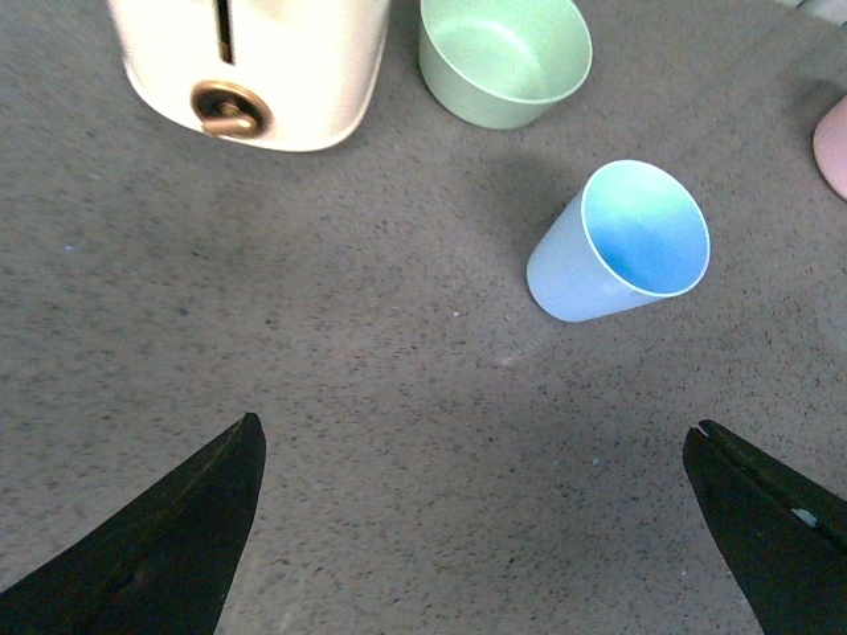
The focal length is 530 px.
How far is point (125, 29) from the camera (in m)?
0.245
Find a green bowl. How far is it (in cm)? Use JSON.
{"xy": [500, 60], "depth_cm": 38.7}
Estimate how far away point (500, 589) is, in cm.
27.1
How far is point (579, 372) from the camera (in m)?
0.327
